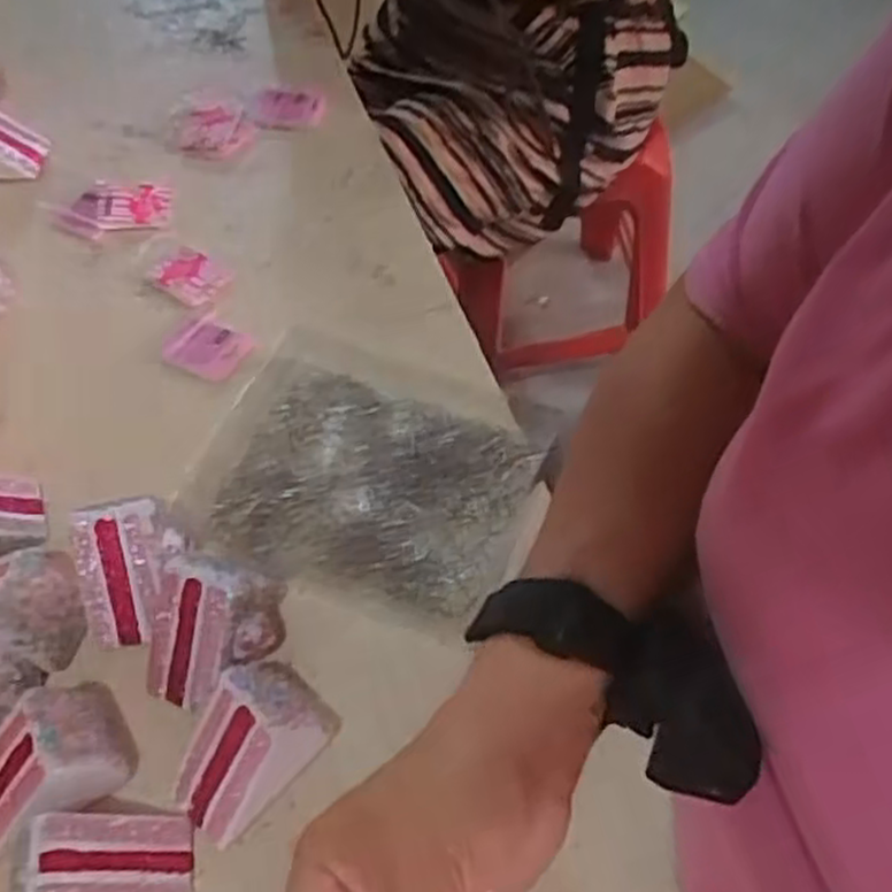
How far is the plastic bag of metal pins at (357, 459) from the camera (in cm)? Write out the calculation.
Endpoints: (217, 431), (518, 533)
Actual size ~ 21.8 cm
Size in the image = sqrt((518 - 217)**2 + (533 - 431)**2) = 318 px
Focal length ~ 910 px
Distance from the camera = focal length * actual size / size in the image = 910 * 21.8 / 318 = 62.4 cm
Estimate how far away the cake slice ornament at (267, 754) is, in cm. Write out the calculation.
Endpoints: (302, 679), (179, 807)
Actual size ~ 9.7 cm
Size in the image = sqrt((302 - 179)**2 + (807 - 679)**2) = 178 px
Distance from the camera = focal length * actual size / size in the image = 910 * 9.7 / 178 = 49.6 cm
